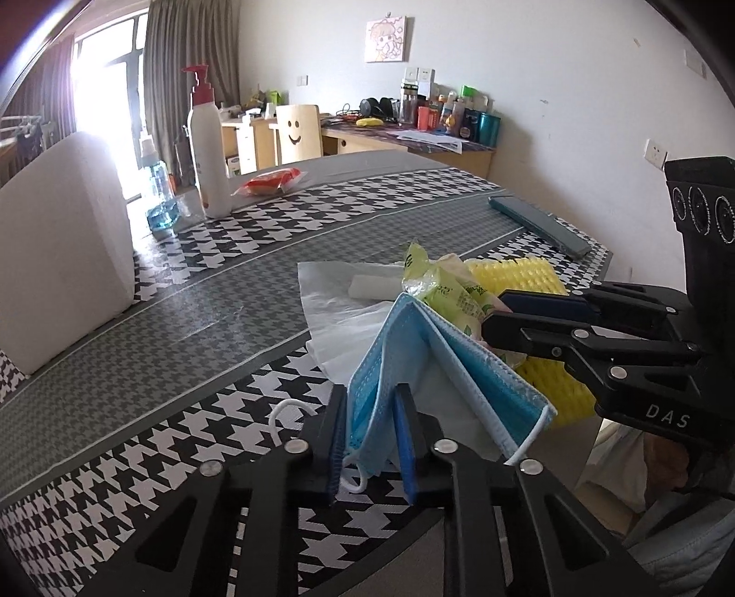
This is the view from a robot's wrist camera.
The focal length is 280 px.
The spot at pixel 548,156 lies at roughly 82.0cm from the camera.
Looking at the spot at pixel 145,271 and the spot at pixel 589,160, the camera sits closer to the spot at pixel 145,271.
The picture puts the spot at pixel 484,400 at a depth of 10.9cm.
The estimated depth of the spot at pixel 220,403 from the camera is 13.9cm.
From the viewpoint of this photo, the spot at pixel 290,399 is 14.7cm away.
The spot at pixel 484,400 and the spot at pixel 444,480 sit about 5.1cm from each other.
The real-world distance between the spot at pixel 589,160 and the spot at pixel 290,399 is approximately 121.2cm.
